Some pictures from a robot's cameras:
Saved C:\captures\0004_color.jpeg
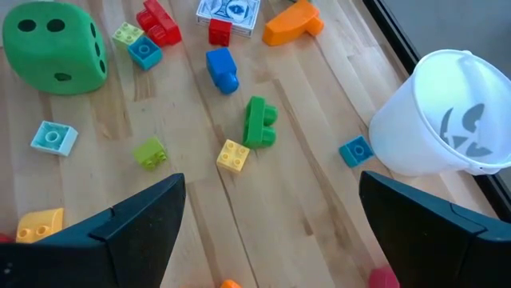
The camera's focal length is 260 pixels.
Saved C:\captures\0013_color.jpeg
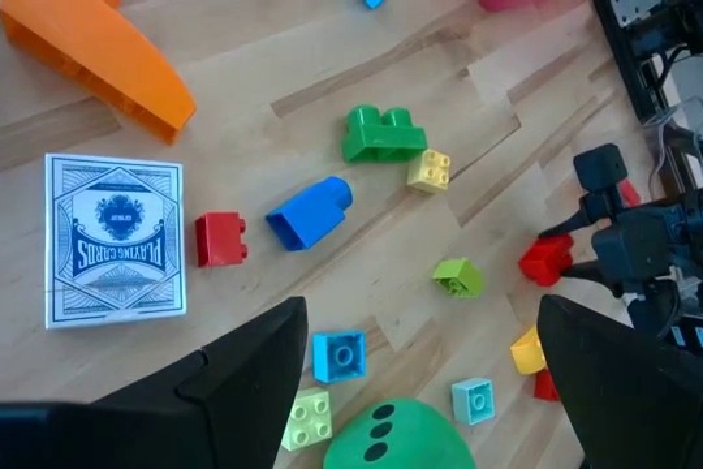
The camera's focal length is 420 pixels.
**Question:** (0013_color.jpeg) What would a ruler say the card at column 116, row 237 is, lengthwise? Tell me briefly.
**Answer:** Best guess, 9.1 cm.

